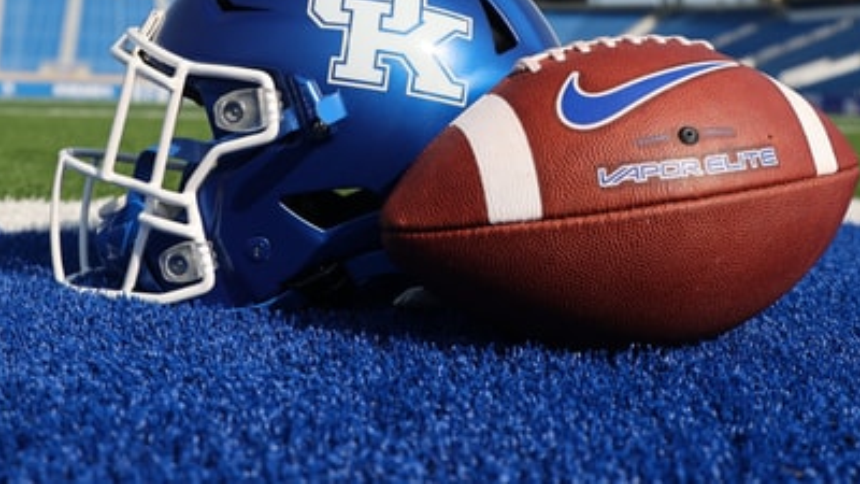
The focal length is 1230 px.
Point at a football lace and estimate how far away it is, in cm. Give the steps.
Location: (600, 41)
Edge pixels: (517, 61), (710, 44)
Size in pixels = sqrt((710 - 517)^2 + (61 - 44)^2) = 194 px
True size: about 11.6 cm
Distance = focal length * true size / size in pixels = 1230 * 11.6 / 194 = 73.5 cm
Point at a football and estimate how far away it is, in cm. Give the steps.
Location: (622, 194)
Edge pixels: (381, 220), (858, 168)
Size in pixels = sqrt((858 - 381)^2 + (220 - 168)^2) = 480 px
True size: about 27.0 cm
Distance = focal length * true size / size in pixels = 1230 * 27.0 / 480 = 69.2 cm
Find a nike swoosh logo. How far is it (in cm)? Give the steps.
Location: (624, 95)
Edge pixels: (557, 115), (734, 61)
Size in pixels = sqrt((734 - 557)^2 + (115 - 61)^2) = 185 px
True size: about 10.4 cm
Distance = focal length * true size / size in pixels = 1230 * 10.4 / 185 = 69.1 cm
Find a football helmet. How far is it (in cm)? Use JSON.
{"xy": [282, 112], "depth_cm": 77.9}
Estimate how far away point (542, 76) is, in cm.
72.6
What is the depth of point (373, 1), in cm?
78.5
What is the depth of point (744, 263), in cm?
69.5
